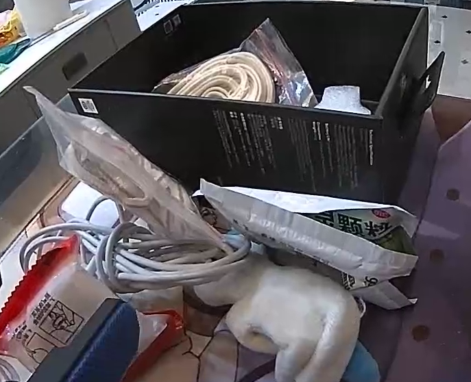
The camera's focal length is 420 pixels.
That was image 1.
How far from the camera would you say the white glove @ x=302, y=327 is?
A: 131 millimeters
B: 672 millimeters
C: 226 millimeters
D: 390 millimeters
A
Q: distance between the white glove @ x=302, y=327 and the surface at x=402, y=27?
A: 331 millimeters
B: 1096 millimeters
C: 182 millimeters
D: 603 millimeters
C
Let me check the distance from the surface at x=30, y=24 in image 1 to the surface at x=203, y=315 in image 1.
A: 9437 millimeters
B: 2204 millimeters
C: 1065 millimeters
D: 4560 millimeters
C
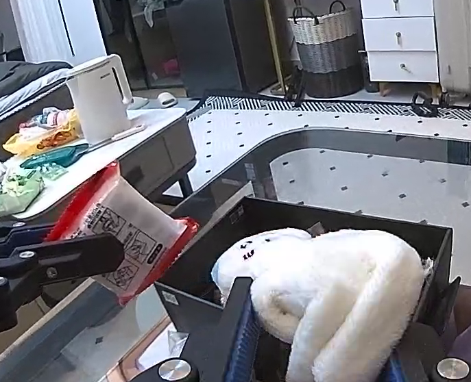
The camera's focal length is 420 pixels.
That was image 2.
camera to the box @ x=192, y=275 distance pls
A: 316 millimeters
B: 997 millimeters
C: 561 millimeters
A
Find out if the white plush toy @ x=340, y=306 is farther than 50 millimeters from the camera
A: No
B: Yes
B
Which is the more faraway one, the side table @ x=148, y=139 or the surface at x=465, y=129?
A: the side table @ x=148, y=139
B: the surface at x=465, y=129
B
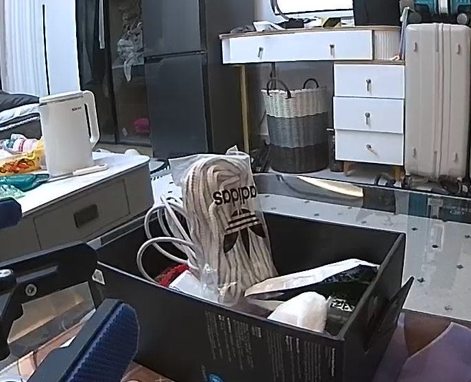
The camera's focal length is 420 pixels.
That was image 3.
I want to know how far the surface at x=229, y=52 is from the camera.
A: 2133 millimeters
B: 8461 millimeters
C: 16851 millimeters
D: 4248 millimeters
A
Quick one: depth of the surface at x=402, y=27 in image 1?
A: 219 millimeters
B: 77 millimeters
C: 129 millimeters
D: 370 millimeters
A
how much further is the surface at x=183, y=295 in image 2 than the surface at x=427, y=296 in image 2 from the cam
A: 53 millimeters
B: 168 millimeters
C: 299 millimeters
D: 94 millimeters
A
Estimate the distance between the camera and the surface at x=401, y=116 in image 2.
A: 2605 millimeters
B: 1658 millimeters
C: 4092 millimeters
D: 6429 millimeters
B
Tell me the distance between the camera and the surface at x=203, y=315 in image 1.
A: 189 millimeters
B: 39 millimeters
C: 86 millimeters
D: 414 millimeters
A
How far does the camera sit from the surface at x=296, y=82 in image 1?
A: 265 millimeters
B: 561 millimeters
A
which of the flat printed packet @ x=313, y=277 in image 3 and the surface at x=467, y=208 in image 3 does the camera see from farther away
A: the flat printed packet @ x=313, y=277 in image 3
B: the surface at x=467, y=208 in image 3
B
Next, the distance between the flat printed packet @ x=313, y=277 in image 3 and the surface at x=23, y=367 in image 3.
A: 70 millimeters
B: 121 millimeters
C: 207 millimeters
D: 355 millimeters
C
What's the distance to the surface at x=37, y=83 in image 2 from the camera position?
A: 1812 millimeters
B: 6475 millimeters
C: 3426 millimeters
A
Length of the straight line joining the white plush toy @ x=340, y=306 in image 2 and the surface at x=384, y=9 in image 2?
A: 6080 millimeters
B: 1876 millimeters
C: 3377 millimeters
B
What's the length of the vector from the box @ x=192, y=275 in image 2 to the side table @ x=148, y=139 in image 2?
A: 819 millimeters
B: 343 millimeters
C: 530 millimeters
A
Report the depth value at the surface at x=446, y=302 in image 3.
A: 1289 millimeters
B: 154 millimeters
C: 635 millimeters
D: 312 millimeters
D
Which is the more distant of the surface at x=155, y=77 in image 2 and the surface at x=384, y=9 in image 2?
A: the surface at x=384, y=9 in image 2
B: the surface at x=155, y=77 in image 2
B
